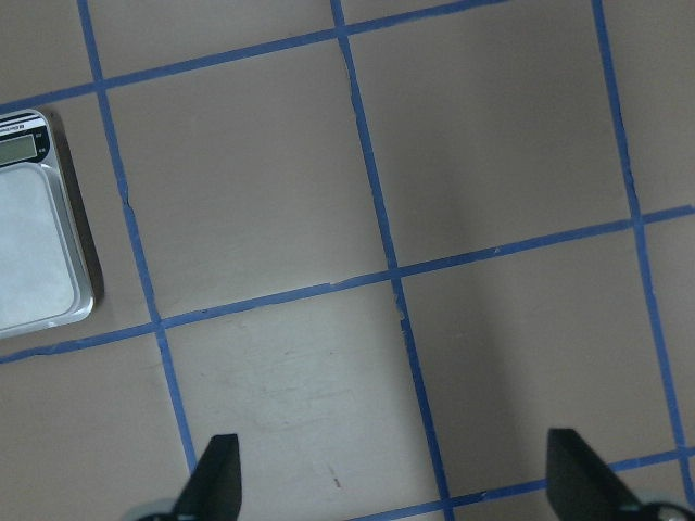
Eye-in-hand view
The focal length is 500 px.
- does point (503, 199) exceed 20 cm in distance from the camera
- Yes.
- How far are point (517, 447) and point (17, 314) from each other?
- 49.6 cm.
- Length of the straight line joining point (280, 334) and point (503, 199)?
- 25.5 cm.
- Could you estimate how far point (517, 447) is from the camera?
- 50.0 cm.
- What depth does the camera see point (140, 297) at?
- 49.7 cm.
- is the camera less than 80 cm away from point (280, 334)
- Yes.
